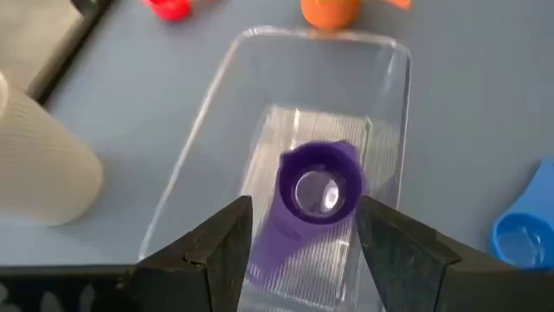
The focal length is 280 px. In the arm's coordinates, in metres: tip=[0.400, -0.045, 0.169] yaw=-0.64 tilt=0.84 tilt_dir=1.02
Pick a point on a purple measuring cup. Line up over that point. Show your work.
Purple measuring cup: at (319, 187)
Spot straight below the gripper: (311, 265)
Gap right in the image ≈ 0.012 m
Gap up in the image ≈ 0.070 m
Image right, in the arm's axes = (cos(yaw), sin(yaw)) = (cos(-0.64), sin(-0.64)) = (0.802, -0.597)
Image up, in the arm's axes = (-sin(yaw), cos(yaw)) = (0.597, 0.802)
Move = gap right × image right + gap up × image up = 0.012 × (0.802, -0.597) + 0.070 × (0.597, 0.802) = (0.051, 0.049) m
New position = tip + move = (0.400, -0.045) + (0.051, 0.049) = (0.451, 0.004) m
Distance to move = √(0.051² + 0.049²) = 0.071 m
Lined up to begin with (within 0.02 m)? 0.071 ≥ 0.02, so no
